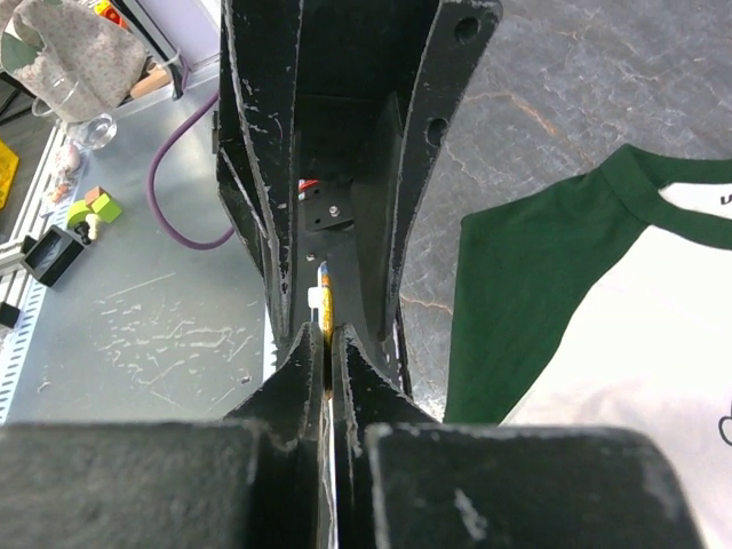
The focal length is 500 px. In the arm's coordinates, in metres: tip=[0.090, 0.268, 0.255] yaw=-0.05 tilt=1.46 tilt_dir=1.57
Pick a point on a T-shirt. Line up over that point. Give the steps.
T-shirt: at (638, 279)
Spot straight below the gripper: (467, 475)
Error right in the picture ≈ 0.140 m
Error up in the picture ≈ 0.122 m
Picture right, in the arm's axes = (cos(yaw), sin(yaw)) = (cos(-0.05), sin(-0.05)) = (0.999, -0.050)
Picture up, in the arm's axes = (-sin(yaw), cos(yaw)) = (0.050, 0.999)
Move = error right × picture right + error up × picture up = 0.140 × (0.999, -0.050) + 0.122 × (0.050, 0.999) = (0.146, 0.115) m
New position = tip + move = (0.090, 0.268) + (0.146, 0.115) = (0.236, 0.383) m
Distance to move = √(0.146² + 0.115²) = 0.186 m
Lined up to begin with (within 0.02 m)? 0.186 ≥ 0.02, so no
